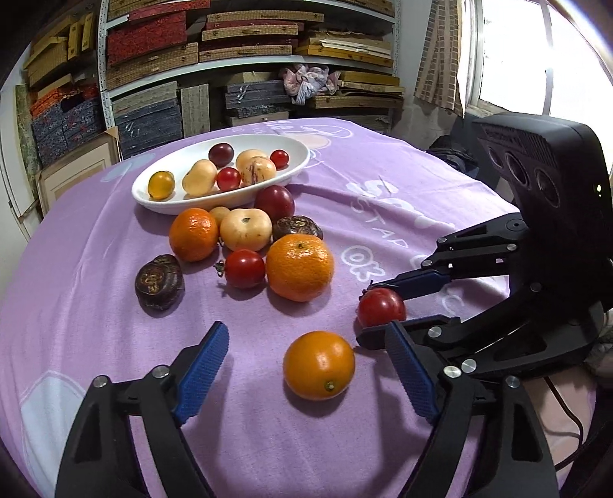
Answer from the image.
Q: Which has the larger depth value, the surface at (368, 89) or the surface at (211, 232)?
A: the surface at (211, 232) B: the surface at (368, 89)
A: B
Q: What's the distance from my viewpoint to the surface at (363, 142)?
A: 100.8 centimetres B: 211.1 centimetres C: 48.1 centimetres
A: C
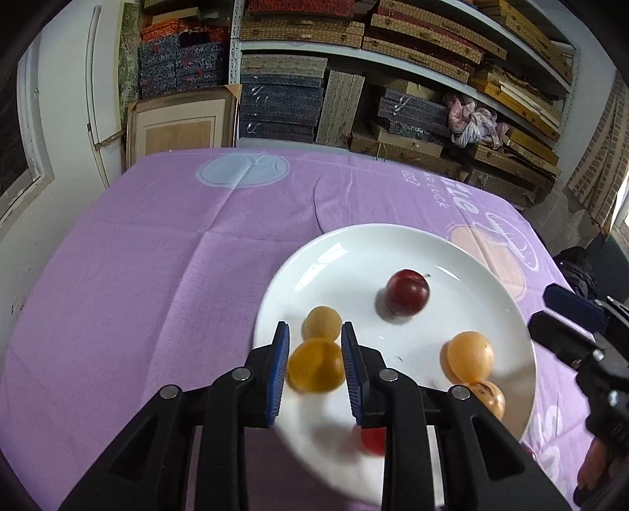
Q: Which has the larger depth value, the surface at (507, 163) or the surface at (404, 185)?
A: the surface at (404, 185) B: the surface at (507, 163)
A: B
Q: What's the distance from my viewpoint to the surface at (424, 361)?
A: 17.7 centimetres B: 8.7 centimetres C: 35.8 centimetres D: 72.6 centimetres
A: A
